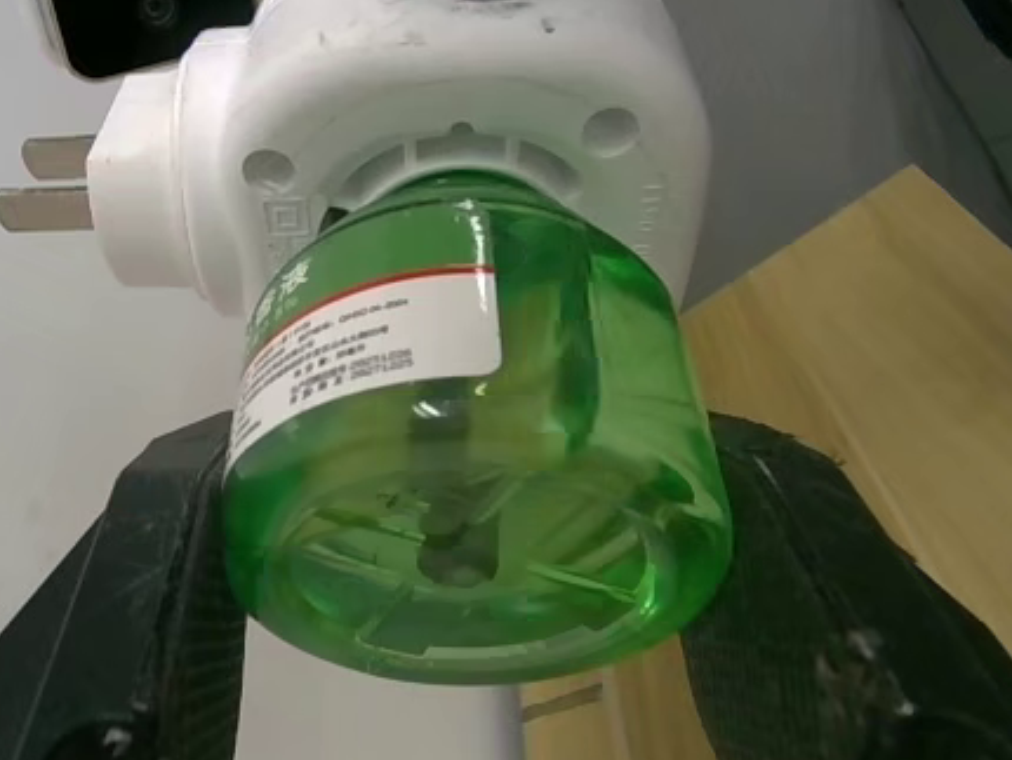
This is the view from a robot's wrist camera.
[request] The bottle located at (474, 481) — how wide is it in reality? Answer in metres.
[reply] 0.039 m
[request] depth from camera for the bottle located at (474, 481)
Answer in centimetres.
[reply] 6.8 cm
